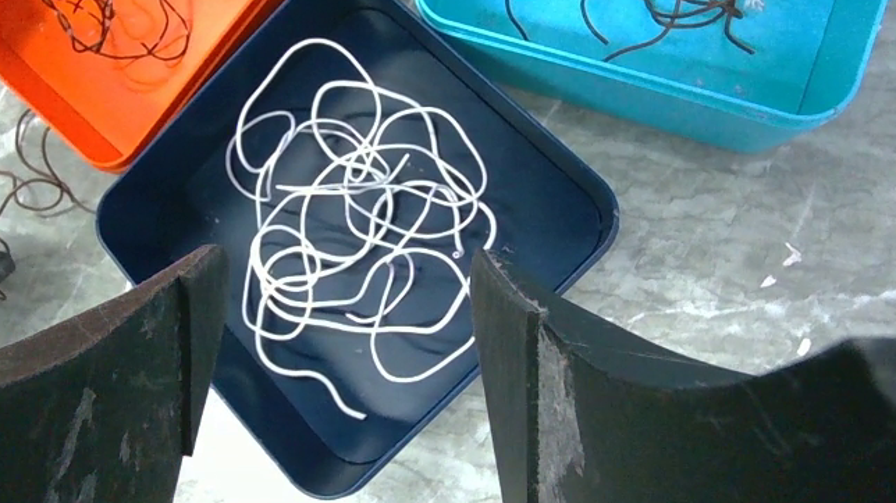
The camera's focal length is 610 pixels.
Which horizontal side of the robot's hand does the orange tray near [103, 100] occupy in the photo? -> Left.
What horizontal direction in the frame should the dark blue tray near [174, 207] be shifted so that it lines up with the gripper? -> Right.
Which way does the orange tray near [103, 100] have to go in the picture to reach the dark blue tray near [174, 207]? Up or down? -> Down.
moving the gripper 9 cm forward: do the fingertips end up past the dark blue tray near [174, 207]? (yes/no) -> No.
